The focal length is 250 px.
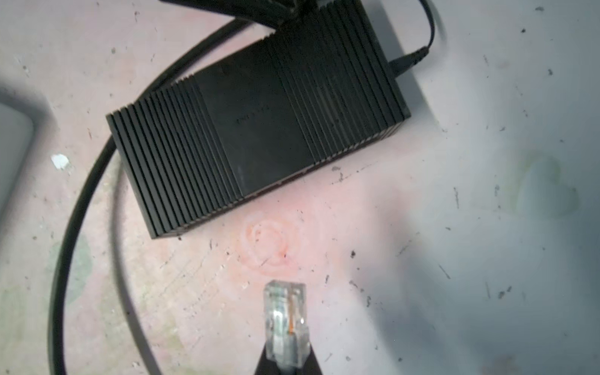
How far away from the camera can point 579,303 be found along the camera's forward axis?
14.7cm

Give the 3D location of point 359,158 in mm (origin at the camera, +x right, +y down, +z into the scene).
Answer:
(34, -15, 154)

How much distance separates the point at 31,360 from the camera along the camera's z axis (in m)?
0.144

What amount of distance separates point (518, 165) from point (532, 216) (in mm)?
28

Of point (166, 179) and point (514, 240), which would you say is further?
point (514, 240)

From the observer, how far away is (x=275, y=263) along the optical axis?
148 mm

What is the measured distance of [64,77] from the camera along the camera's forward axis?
0.159 metres

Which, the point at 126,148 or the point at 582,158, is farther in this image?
the point at 582,158

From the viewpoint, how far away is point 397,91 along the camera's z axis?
131 millimetres

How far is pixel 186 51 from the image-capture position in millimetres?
160

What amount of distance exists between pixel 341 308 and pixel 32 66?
0.244 meters

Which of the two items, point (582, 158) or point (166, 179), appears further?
point (582, 158)

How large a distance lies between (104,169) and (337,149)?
14.4 cm

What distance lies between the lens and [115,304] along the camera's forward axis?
147 mm

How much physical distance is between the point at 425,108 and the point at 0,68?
0.272 metres

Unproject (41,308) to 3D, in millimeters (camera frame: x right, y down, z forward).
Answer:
(-165, 72, 146)

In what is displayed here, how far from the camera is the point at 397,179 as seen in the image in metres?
0.153

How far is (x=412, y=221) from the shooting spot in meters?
0.151

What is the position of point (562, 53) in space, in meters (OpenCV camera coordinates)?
(0.148, -0.071, 0.160)

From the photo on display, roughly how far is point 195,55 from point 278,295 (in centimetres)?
14.7

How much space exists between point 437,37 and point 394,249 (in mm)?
119
